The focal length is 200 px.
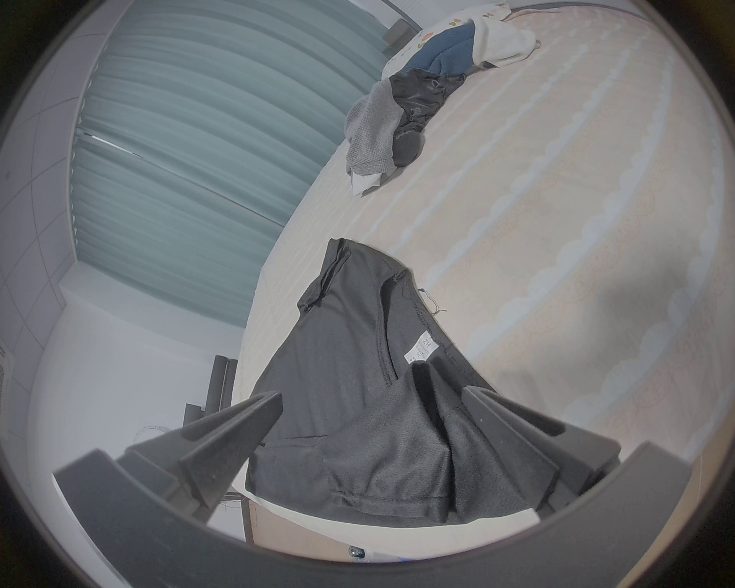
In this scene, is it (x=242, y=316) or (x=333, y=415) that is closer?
(x=333, y=415)

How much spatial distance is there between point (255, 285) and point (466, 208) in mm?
2200

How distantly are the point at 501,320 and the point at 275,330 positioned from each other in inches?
22.48

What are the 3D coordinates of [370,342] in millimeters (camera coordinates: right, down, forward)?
(4, 53, 218)

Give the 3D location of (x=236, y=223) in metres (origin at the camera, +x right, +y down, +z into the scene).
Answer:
(-1.098, -0.596, 1.418)

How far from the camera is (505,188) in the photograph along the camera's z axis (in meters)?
0.150

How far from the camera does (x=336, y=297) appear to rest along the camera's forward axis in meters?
0.309

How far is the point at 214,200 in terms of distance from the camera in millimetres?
1222

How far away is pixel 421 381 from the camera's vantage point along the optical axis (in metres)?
0.149

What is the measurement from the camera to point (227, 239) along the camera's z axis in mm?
1490

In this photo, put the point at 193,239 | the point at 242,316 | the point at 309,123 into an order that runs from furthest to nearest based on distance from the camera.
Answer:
the point at 242,316, the point at 193,239, the point at 309,123

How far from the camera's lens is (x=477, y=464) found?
0.094 metres

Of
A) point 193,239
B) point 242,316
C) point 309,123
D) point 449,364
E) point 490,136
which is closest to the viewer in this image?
point 449,364

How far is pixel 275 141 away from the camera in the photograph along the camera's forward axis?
1075 millimetres

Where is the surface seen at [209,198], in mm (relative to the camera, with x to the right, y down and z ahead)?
(-1237, -752, 1198)

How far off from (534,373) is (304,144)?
5.285ft

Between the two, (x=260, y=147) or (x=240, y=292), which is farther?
(x=240, y=292)

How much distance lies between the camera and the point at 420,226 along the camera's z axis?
0.226 meters

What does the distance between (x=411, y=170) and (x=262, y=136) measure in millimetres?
1384

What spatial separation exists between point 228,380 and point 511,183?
258.3cm

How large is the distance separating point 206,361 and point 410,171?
8.494 ft

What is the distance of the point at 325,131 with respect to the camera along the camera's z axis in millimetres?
1113

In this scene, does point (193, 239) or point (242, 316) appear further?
point (242, 316)
